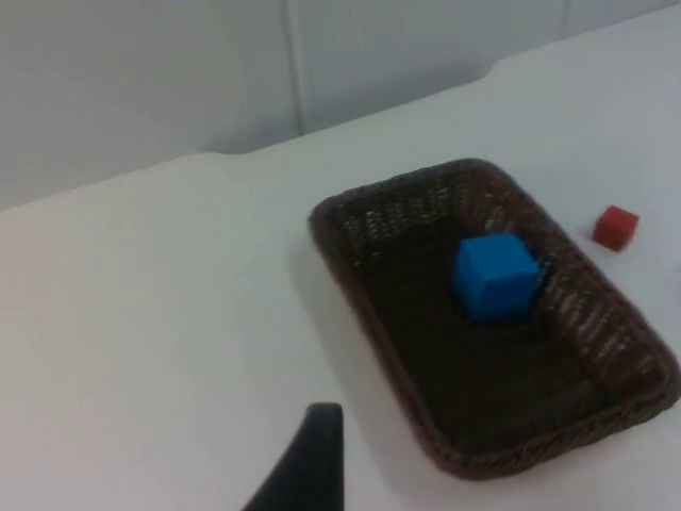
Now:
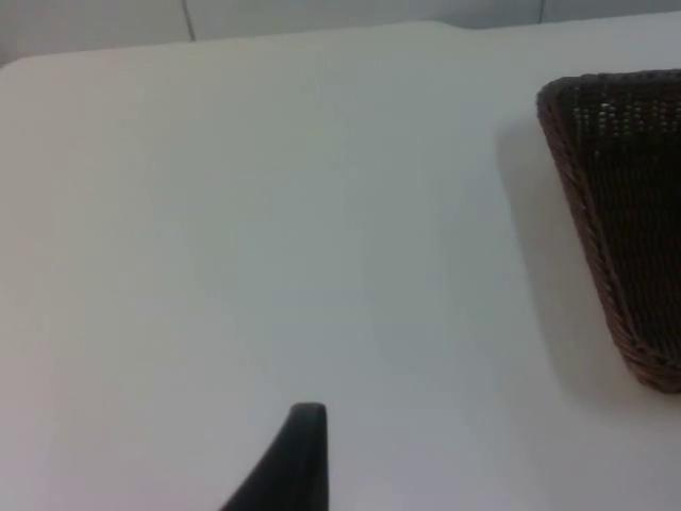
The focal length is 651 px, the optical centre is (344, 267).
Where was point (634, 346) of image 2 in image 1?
[439, 453]
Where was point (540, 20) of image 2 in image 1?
[299, 134]
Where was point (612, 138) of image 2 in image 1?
[385, 239]
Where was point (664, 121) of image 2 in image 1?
[424, 214]
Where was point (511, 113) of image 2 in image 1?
[294, 231]
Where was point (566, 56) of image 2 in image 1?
[331, 164]
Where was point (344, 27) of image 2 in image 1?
[115, 176]
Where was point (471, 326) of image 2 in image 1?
hidden
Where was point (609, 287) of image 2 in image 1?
[407, 400]
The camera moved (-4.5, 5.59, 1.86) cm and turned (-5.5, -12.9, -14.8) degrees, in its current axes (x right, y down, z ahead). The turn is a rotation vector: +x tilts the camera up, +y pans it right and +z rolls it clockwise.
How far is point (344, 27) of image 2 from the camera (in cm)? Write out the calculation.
In image 1: (115, 176)
Lens distortion: small
With the camera's turn undone = (115, 176) rotated by (5.5, 12.9, 14.8) degrees = (303, 82)
Shift in y = 82 - 27 = 55 px
Pixels from centre = 82 - 267 = -185 px
Depth = (focal length * move down - pixels from centre * move ahead) / shift = (651 * 5.59 - (-185) * 1.86) / 55 = (3639.09 - (-344.1)) / 55 = 3983.19 / 55 = 72.4 cm
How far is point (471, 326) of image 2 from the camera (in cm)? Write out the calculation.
In image 1: hidden, so can't triangulate
Estimated depth: about 47.2 cm
